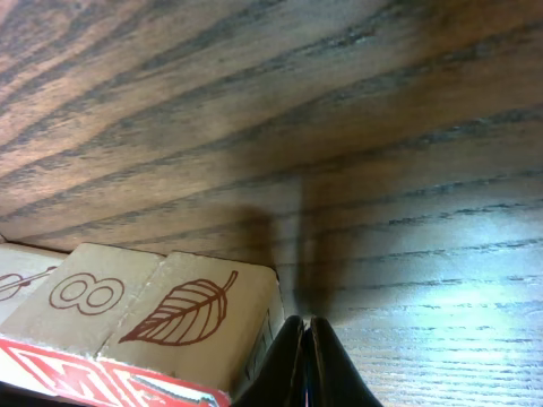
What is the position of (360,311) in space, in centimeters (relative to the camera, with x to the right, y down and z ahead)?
(2.2, 2.7, 9.0)

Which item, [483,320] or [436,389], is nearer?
[483,320]

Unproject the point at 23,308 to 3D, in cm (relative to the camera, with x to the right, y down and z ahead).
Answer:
(-6.4, 2.7, 10.0)

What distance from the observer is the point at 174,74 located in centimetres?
6.5

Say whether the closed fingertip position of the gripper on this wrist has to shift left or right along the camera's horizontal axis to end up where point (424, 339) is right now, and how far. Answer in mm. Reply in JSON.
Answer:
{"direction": "right", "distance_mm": 30}

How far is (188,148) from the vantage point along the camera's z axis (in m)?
0.075

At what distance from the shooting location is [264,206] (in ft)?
0.256

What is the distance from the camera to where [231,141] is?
0.230 ft

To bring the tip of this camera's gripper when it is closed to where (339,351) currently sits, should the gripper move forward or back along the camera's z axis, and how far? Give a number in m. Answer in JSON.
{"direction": "back", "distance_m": 0.022}

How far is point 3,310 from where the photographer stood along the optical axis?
0.104 metres

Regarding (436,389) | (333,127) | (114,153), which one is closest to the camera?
(333,127)

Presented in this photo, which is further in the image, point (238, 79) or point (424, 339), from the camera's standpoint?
point (424, 339)

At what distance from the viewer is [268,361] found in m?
0.069

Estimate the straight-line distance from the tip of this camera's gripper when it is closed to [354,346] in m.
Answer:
0.017

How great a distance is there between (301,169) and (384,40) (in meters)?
0.027

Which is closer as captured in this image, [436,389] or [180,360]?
[180,360]

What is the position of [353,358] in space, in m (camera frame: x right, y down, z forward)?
(0.024, 0.046, 0.106)

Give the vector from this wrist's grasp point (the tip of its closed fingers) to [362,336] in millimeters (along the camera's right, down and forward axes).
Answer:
(16, 1, 2)

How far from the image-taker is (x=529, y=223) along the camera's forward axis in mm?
60

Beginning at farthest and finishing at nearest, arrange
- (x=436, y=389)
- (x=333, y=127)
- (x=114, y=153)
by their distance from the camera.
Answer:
(x=436, y=389) → (x=114, y=153) → (x=333, y=127)

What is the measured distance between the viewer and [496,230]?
63mm

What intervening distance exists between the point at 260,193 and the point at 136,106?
0.095ft

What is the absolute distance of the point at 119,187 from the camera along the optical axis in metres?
0.089

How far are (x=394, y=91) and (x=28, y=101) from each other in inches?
2.91

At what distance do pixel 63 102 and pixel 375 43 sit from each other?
6.3 centimetres

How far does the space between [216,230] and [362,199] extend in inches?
1.43

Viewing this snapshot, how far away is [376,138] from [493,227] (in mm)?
28
